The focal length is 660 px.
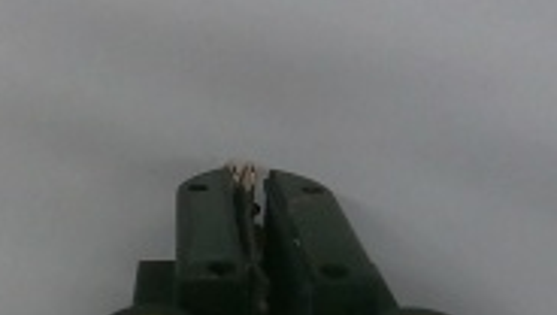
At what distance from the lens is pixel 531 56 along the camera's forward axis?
0.134 meters

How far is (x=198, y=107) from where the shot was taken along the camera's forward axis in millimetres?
121

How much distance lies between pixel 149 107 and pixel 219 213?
3.8 centimetres

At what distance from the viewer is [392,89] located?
0.128 metres

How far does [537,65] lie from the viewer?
0.134 m

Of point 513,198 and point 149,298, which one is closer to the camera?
point 149,298

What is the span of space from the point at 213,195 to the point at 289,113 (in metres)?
0.032

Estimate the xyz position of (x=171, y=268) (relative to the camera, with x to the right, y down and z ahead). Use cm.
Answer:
(-1.6, 1.7, 9.7)

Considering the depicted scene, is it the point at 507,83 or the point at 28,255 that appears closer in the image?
the point at 28,255

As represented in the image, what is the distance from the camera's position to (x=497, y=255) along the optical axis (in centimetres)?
12.0

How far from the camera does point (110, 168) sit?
115 mm

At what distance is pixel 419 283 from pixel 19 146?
7.4cm

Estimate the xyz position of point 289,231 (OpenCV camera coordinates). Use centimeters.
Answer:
(0.1, 1.0, 8.8)

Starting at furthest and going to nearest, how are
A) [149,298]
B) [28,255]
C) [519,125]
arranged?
[519,125] > [28,255] > [149,298]

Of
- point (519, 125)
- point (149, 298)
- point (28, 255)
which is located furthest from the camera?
point (519, 125)

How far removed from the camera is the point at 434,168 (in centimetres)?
12.4

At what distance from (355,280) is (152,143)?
53 mm

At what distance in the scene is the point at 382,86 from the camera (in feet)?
0.419

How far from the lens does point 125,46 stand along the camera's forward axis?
123 millimetres

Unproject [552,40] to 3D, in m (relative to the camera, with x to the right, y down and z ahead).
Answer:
(0.052, -0.022, 0.136)

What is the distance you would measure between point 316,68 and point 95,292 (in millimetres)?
58

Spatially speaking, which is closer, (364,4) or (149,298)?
(149,298)

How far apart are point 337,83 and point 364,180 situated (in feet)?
0.063
